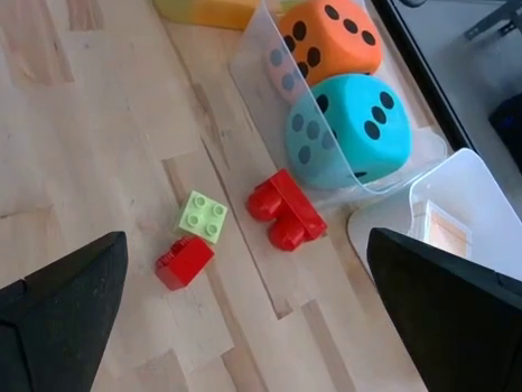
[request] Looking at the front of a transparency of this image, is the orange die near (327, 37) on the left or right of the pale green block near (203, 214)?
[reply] right
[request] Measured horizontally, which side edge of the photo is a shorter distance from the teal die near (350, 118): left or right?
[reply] right
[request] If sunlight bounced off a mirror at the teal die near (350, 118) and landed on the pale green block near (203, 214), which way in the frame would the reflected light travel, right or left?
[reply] left
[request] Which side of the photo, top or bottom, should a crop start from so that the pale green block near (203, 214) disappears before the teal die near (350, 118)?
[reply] bottom
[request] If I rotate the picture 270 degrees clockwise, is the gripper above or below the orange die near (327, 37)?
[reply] below
